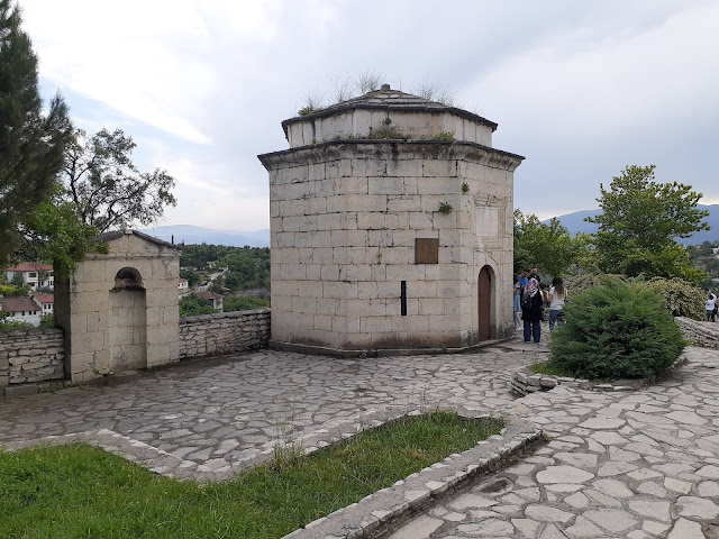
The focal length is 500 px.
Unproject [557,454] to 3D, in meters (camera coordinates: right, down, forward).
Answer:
(1.82, 1.69, 4.60)

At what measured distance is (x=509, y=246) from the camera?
38.2 ft

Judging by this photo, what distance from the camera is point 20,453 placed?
467 cm

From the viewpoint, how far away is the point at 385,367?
9.10 m

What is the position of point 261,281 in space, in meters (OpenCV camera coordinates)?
(-4.48, 0.54, 22.89)

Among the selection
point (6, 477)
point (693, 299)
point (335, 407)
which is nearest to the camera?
point (6, 477)

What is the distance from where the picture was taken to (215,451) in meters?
5.13

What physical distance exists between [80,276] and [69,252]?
1.51 ft

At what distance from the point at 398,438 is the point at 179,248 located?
639 cm

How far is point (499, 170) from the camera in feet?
37.2

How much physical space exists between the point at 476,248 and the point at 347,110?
3.94 meters

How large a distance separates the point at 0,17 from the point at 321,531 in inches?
268

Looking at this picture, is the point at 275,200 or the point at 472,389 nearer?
the point at 472,389

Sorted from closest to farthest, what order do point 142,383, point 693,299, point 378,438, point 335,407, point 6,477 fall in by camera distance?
point 6,477, point 378,438, point 335,407, point 142,383, point 693,299

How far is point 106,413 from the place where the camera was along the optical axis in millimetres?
6637

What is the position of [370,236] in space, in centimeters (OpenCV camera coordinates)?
(21, -66, 1004)

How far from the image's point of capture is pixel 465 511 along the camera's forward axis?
3598 millimetres

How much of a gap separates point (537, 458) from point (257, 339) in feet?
25.7

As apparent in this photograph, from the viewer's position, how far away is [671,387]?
6.80 meters

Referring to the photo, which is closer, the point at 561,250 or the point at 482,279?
the point at 482,279

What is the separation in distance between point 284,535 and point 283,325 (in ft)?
26.0

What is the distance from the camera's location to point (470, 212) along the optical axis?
411 inches

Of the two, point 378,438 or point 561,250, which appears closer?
point 378,438
